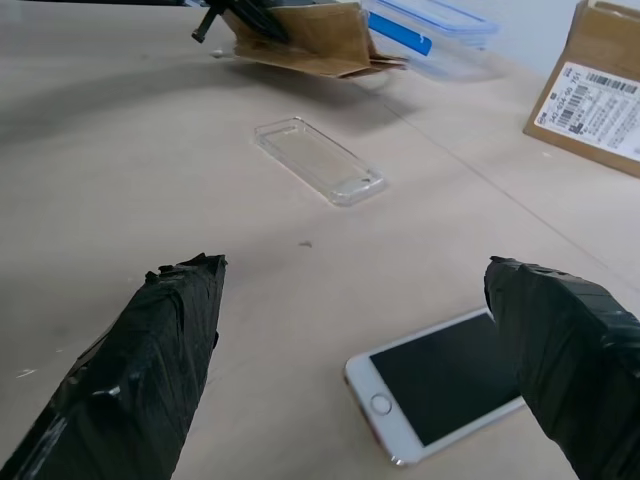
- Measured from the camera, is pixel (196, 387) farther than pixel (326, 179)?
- Nope
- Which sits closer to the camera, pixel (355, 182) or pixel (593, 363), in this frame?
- Pixel (593, 363)
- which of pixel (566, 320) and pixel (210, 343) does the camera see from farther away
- Pixel (210, 343)
